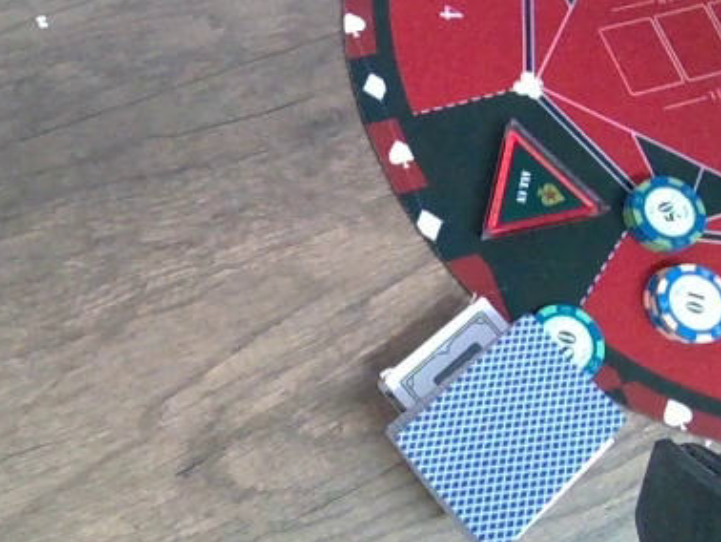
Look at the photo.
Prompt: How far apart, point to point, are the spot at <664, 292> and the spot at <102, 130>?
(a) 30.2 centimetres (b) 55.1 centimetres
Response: (a)

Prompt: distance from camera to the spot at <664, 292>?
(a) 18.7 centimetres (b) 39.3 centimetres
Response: (b)

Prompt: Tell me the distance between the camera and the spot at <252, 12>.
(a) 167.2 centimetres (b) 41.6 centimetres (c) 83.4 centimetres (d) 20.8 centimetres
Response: (b)

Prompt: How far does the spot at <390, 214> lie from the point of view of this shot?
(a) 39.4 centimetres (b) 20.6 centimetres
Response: (a)

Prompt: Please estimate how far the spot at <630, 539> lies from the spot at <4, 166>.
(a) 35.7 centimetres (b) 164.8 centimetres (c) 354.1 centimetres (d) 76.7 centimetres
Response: (a)

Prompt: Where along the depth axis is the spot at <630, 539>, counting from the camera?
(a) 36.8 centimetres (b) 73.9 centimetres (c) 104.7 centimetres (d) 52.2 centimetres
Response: (a)

